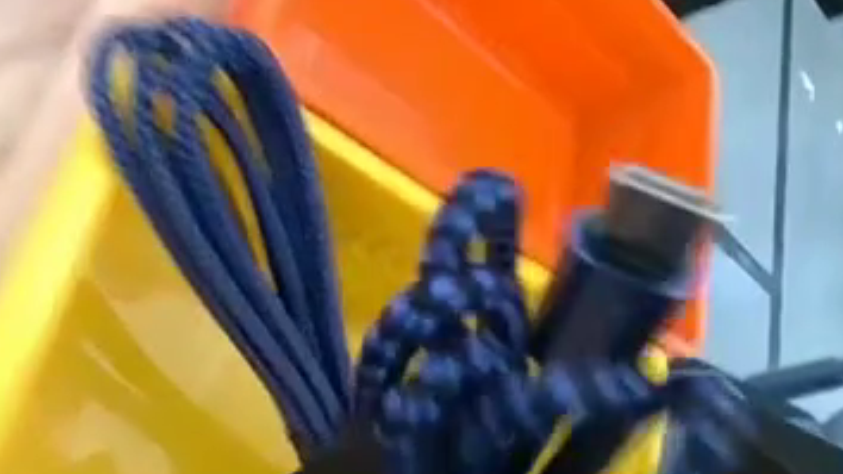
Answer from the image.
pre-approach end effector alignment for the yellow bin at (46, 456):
Left: 107 millimetres, then down: 31 millimetres.
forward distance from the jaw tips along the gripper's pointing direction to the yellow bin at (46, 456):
44 millimetres.
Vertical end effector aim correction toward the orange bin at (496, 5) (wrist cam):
Up.
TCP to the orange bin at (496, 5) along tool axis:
172 millimetres.
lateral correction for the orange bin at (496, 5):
Left.
